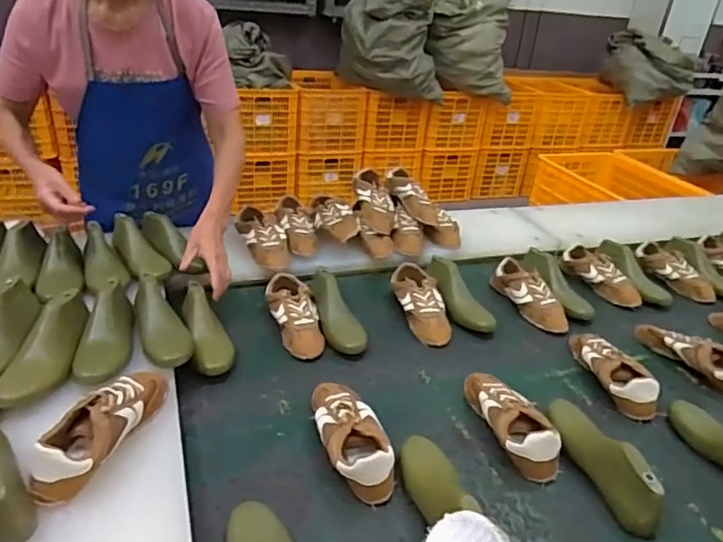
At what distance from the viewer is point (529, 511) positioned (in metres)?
0.78

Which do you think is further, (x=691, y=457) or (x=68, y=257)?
(x=68, y=257)

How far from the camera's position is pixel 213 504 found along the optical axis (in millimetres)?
743

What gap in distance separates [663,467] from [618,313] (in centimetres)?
47.5

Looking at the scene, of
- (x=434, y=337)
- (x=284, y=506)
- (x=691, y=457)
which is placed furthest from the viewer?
(x=434, y=337)

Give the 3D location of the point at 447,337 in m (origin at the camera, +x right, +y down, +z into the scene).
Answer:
(0.175, 0.134, 1.128)

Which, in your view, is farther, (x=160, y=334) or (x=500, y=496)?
(x=160, y=334)

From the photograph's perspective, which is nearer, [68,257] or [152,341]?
[152,341]

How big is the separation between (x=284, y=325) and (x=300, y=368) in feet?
0.35

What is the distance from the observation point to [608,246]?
4.656ft

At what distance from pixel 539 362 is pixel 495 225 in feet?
1.91

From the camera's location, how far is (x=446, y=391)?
1.00 metres

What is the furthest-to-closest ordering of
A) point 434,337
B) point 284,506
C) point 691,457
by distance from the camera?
point 434,337
point 691,457
point 284,506

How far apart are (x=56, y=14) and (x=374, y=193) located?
763mm

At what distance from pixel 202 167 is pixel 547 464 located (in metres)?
1.02

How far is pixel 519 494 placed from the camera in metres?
0.81

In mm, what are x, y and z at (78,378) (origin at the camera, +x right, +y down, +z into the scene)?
(-434, 164, 853)

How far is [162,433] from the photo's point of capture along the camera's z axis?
0.78 metres

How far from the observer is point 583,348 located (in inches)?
42.22

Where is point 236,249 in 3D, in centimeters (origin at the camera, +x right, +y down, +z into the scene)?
(-28.4, -4.8, 126.4)

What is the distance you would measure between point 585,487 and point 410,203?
794 mm

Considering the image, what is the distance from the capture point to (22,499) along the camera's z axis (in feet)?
2.13

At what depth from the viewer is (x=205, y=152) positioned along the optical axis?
53.10 inches
